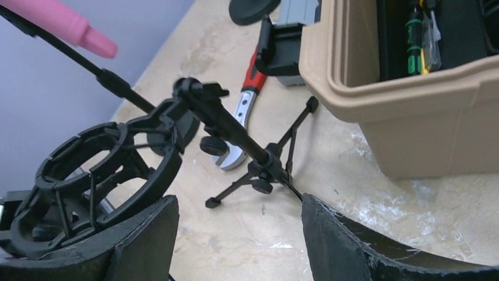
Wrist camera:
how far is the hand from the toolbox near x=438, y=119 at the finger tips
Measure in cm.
13.3 centimetres from the fingertips.
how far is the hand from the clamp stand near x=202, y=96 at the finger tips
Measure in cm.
9.3 centimetres from the fingertips.
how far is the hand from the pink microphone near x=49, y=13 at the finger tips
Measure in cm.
28.7 centimetres from the fingertips.
